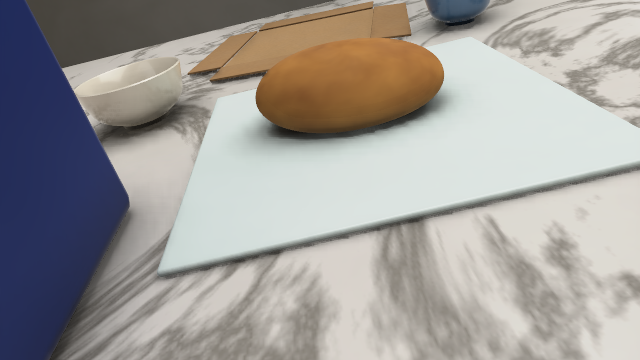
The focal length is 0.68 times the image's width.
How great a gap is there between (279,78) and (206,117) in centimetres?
13.9

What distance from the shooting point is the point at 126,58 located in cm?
83.1

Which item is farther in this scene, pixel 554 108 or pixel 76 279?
pixel 554 108

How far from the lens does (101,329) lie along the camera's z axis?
0.692 ft

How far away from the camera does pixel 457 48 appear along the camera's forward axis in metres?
0.438

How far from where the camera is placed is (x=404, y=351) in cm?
16.5

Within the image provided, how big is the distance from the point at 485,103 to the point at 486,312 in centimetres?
19.0

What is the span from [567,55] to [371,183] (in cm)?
24.0

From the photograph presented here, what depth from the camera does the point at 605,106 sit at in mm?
287

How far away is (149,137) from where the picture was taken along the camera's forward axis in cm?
42.8

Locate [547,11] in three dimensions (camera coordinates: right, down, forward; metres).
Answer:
(0.258, -0.191, 0.496)

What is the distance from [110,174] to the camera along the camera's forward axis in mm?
281

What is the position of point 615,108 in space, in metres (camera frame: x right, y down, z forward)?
(0.190, -0.046, 0.282)

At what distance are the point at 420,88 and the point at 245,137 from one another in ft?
0.476

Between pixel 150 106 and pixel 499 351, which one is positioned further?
pixel 150 106

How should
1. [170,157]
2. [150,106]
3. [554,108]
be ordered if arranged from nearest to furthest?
1. [554,108]
2. [170,157]
3. [150,106]

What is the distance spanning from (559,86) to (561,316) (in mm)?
210

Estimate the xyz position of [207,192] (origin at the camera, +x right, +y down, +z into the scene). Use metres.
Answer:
(-0.076, 0.008, 0.295)

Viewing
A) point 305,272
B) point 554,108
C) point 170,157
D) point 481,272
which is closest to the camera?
point 481,272

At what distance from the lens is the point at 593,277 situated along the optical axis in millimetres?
174

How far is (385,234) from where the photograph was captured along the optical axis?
0.225m

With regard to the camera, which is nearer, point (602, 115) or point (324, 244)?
point (324, 244)

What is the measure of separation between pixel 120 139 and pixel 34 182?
246 millimetres
